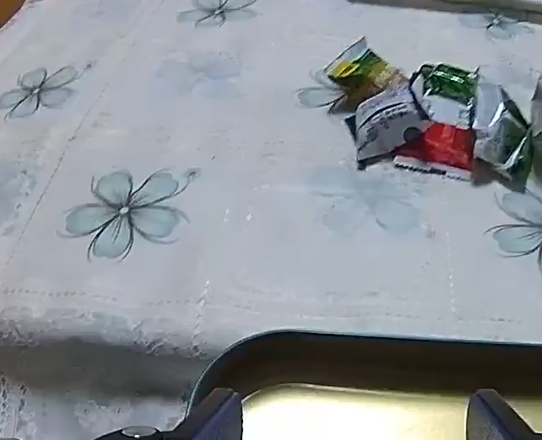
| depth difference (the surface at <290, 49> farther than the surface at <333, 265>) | 17 cm. |
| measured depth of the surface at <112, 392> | 33 cm. |
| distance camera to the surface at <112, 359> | 32 cm. |
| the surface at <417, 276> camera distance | 32 cm. |
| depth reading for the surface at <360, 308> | 31 cm. |
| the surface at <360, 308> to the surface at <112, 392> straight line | 14 cm. |
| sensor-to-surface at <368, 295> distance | 32 cm. |
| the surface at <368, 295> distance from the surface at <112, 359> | 14 cm. |
